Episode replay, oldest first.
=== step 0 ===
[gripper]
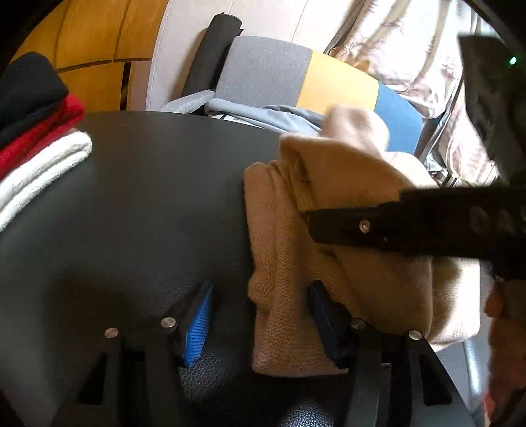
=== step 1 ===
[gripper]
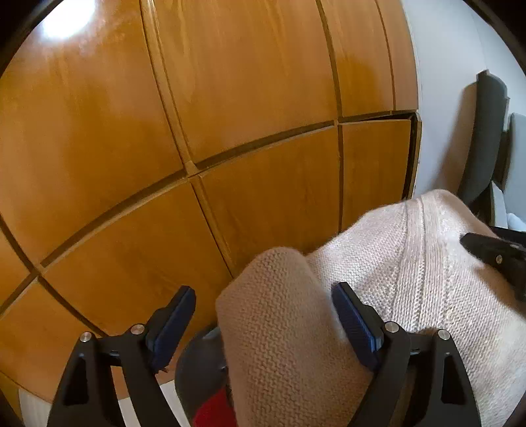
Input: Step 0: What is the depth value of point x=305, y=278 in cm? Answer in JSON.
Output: {"result_cm": 11.3}
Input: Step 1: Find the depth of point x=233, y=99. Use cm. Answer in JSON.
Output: {"result_cm": 26.4}
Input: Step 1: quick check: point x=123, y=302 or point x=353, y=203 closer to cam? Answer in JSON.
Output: {"result": "point x=123, y=302"}
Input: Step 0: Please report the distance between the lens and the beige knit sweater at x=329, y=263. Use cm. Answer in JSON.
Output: {"result_cm": 11.7}
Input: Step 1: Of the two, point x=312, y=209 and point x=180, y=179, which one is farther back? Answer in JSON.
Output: {"result": "point x=312, y=209"}
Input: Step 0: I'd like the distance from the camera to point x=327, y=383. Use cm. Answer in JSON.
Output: {"result_cm": 8.6}
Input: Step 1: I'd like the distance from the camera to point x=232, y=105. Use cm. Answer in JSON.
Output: {"result_cm": 26.8}
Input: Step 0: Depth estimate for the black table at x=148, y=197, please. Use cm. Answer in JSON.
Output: {"result_cm": 15.9}
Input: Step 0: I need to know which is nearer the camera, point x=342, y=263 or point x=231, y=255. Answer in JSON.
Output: {"result": "point x=342, y=263"}
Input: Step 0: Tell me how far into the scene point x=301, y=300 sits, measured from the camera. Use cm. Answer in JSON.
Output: {"result_cm": 10.4}
